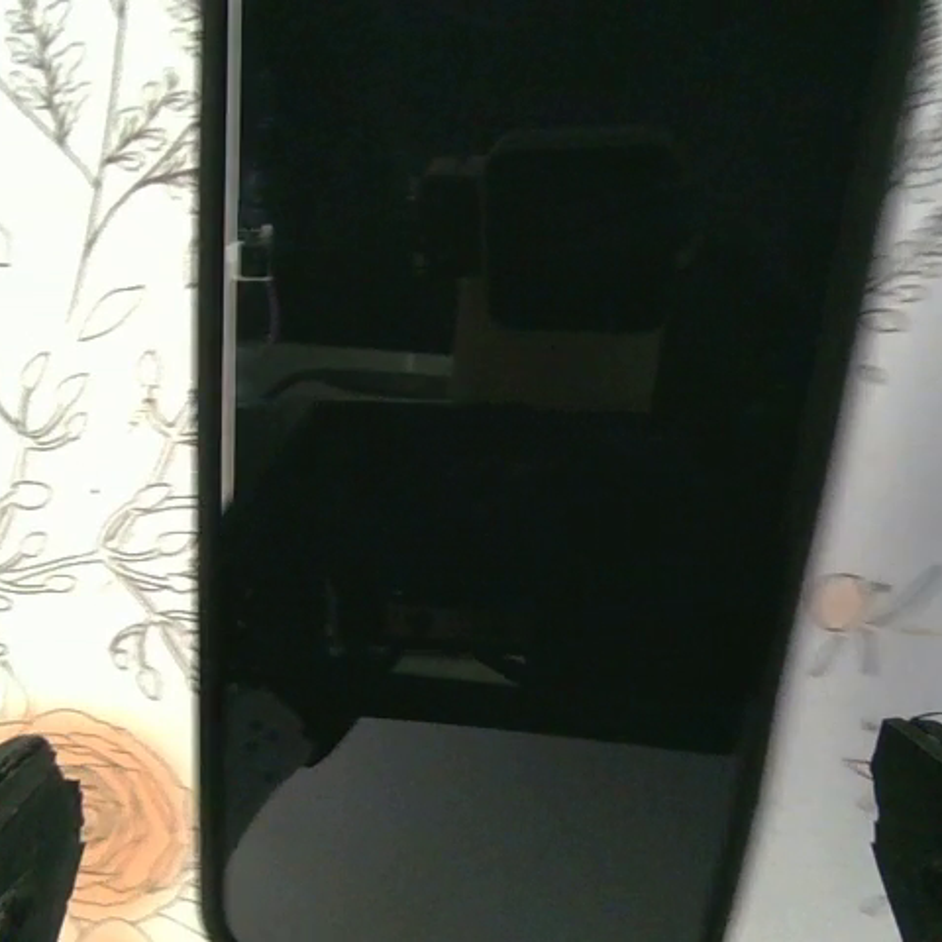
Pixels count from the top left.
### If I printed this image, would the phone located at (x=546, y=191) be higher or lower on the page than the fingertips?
Higher.

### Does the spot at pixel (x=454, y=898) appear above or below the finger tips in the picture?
Below.

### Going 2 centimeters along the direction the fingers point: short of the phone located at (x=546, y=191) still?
Yes.

